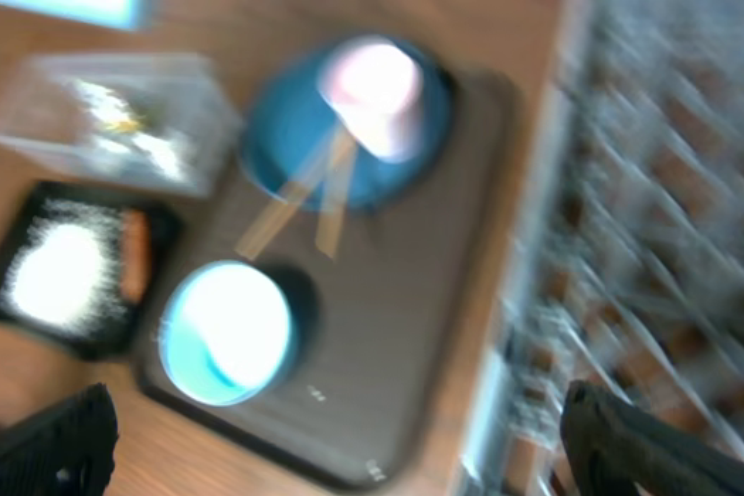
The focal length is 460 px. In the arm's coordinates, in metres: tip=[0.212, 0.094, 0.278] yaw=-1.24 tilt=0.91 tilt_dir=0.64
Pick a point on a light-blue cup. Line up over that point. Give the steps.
Light-blue cup: at (227, 326)
Going straight down, the gripper lands at: (470, 449)
Error right in the picture ≈ -0.215 m
Error up in the picture ≈ 0.110 m
Picture right, in the arm's axes = (cos(yaw), sin(yaw)) = (cos(-1.24), sin(-1.24)) = (0.325, -0.946)
Picture up, in the arm's axes = (-sin(yaw), cos(yaw)) = (0.946, 0.325)
Move = error right * picture right + error up * picture up = -0.215 * (0.325, -0.946) + 0.110 * (0.946, 0.325) = (0.034, 0.239) m
Target = tip + move = (0.212, 0.094) + (0.034, 0.239) = (0.246, 0.333) m
Length of the move = sqrt(0.034^2 + 0.239^2) = 0.241 m
Lined up to begin with (within 0.02 m)? 0.241 >= 0.02, so no
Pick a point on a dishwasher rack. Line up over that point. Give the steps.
Dishwasher rack: at (642, 292)
Going straight down, the gripper lands at: (470, 449)
Error right in the picture ≈ 0.132 m
Error up in the picture ≈ 0.103 m
Picture right, in the arm's axes = (cos(yaw), sin(yaw)) = (cos(-1.24), sin(-1.24)) = (0.325, -0.946)
Picture up, in the arm's axes = (-sin(yaw), cos(yaw)) = (0.946, 0.325)
Move = error right * picture right + error up * picture up = 0.132 * (0.325, -0.946) + 0.103 * (0.946, 0.325) = (0.140, -0.091) m
Target = tip + move = (0.212, 0.094) + (0.140, -0.091) = (0.352, 0.003) m
Length of the move = sqrt(0.140^2 + (-0.091)^2) = 0.167 m
Lined up to begin with (within 0.02 m)? 0.167 >= 0.02, so no
